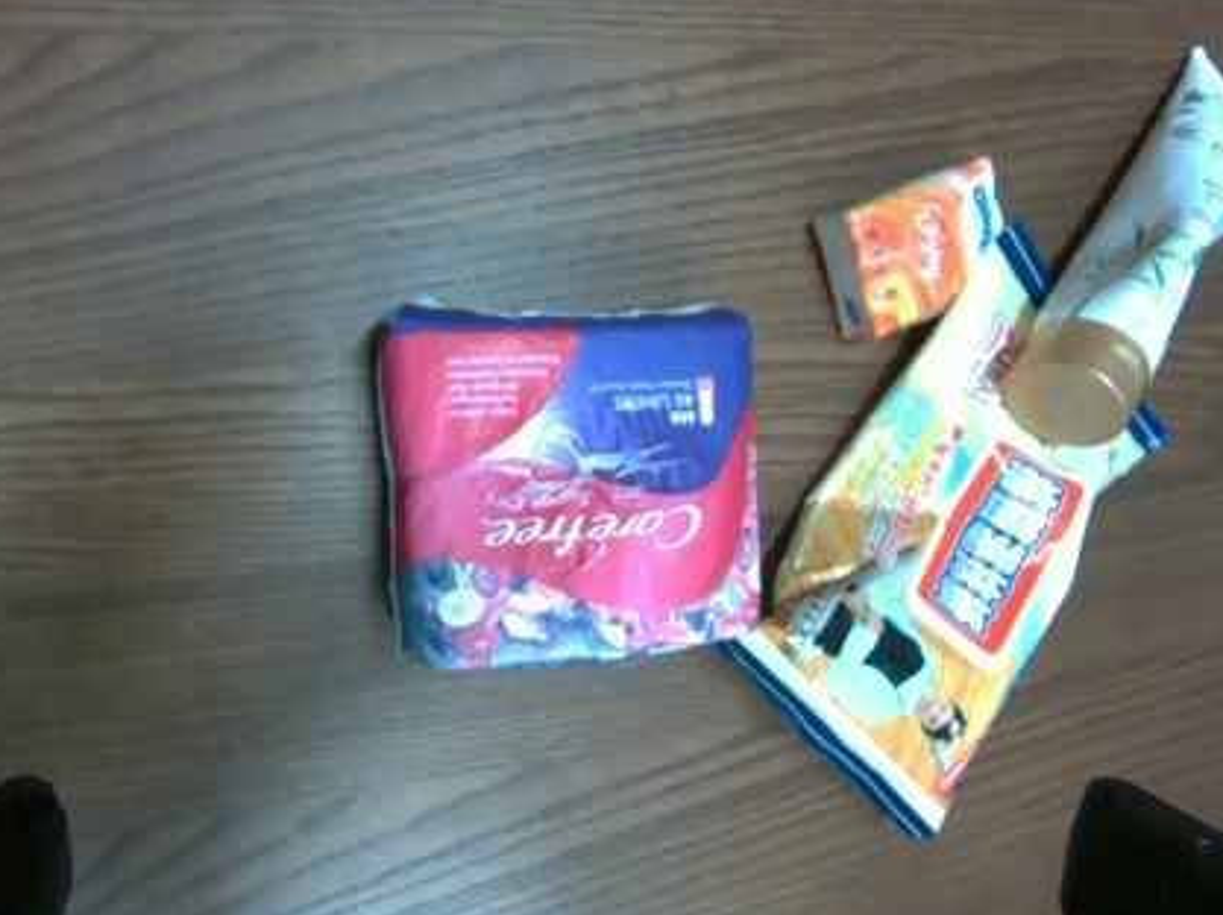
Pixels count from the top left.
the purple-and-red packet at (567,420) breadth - 0.127m
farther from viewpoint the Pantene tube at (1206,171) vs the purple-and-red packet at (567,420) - the Pantene tube
